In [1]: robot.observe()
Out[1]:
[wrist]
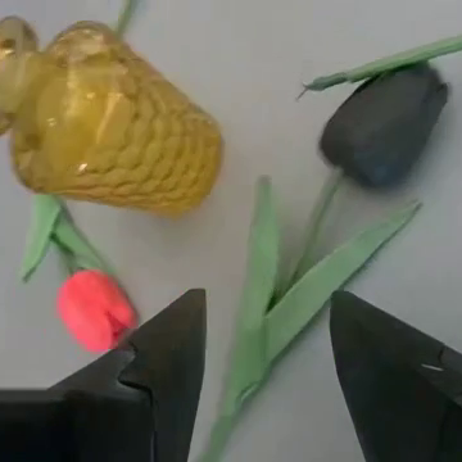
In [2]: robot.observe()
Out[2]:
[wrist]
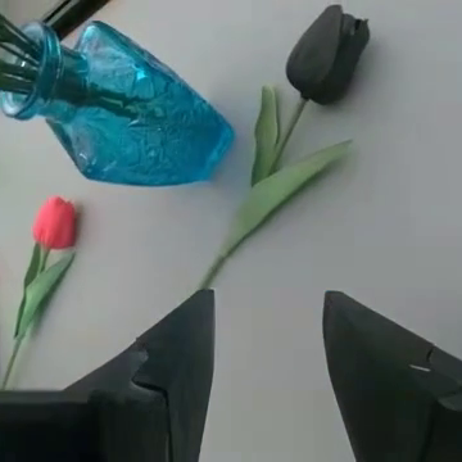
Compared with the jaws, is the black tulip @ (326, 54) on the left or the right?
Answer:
Right
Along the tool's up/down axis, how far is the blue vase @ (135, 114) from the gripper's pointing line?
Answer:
Up by 3.8 cm
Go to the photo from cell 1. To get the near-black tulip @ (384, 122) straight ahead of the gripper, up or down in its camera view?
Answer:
Up
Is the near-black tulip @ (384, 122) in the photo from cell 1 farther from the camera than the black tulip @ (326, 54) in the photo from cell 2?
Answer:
No
